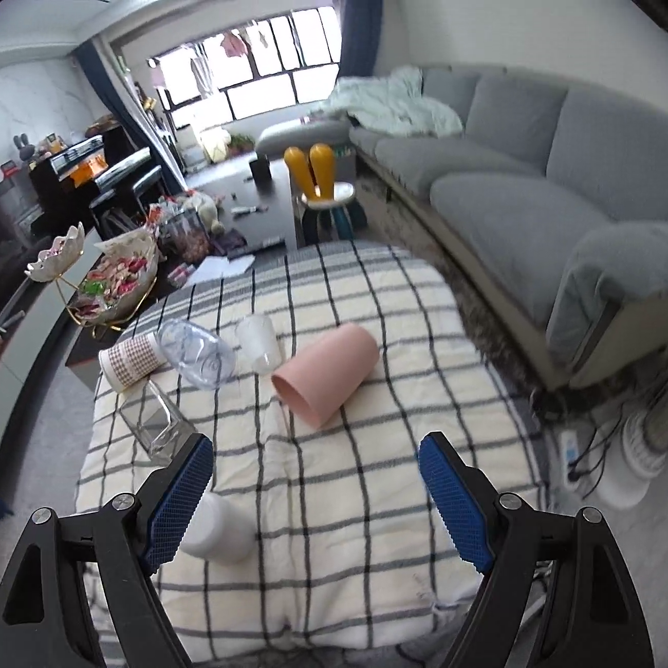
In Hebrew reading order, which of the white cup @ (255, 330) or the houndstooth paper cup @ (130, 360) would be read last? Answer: The houndstooth paper cup
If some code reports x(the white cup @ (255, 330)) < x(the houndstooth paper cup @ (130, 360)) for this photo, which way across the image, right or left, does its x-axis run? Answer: Left
